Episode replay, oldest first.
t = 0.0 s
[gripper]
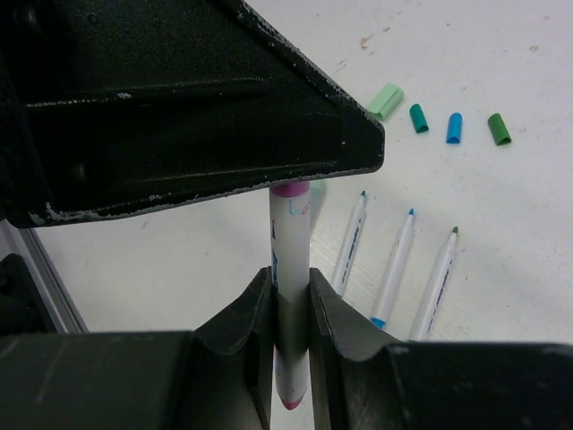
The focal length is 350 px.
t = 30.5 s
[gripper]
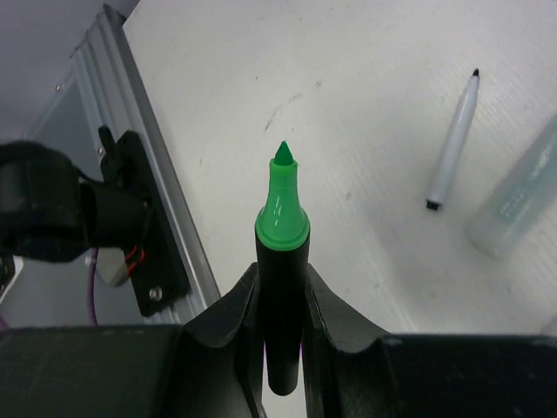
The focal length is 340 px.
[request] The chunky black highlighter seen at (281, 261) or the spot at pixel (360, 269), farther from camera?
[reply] the spot at pixel (360, 269)
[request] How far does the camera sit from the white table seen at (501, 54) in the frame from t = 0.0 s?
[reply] about 37.2 cm
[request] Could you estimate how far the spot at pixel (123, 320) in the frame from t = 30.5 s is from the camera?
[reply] about 38.0 cm
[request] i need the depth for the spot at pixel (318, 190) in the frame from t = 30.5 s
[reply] about 26.0 cm
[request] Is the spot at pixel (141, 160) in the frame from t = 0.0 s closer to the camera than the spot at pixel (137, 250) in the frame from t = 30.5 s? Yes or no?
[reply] yes
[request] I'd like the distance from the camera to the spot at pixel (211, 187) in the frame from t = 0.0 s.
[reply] about 8.1 cm
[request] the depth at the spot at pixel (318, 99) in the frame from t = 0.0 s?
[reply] about 8.3 cm
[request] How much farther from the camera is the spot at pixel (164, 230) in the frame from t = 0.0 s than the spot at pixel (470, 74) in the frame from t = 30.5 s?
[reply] 19.2 cm
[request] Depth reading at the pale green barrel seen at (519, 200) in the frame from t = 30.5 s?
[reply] about 18.0 cm
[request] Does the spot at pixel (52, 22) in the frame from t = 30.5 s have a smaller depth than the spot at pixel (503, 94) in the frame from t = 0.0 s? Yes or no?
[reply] no
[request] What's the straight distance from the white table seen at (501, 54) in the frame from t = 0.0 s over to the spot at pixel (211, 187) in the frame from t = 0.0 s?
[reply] about 41.5 cm
